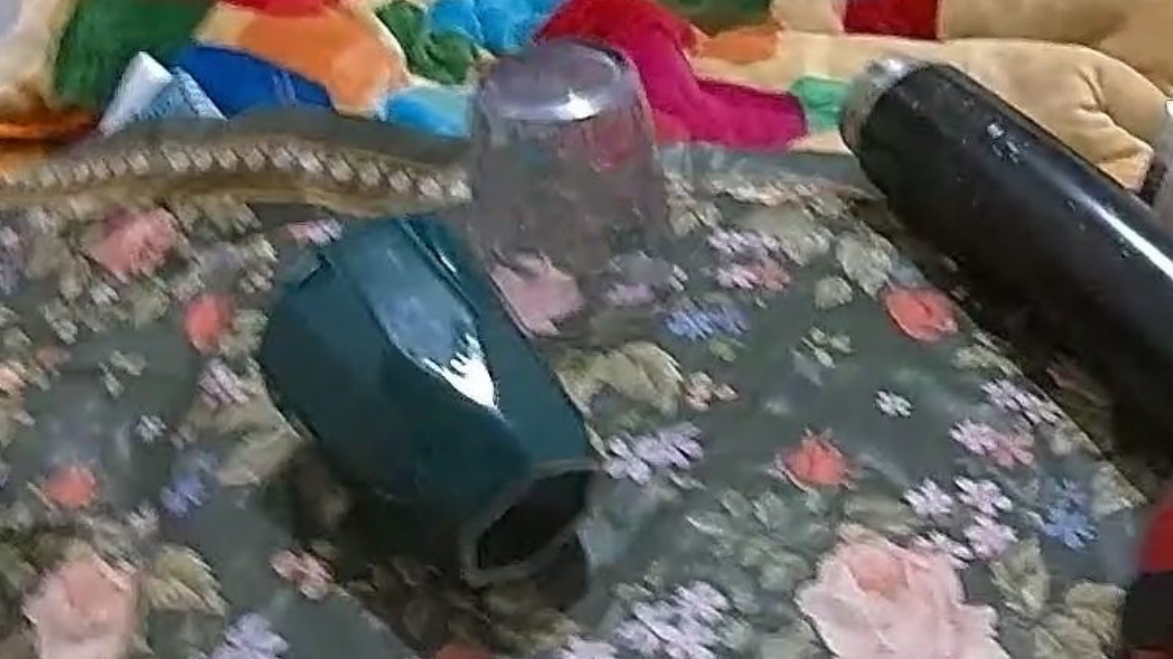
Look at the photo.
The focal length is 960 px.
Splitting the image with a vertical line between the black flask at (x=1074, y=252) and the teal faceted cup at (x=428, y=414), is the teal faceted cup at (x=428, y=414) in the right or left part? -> Left
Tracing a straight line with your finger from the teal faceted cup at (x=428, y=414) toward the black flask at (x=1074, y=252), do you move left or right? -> Right
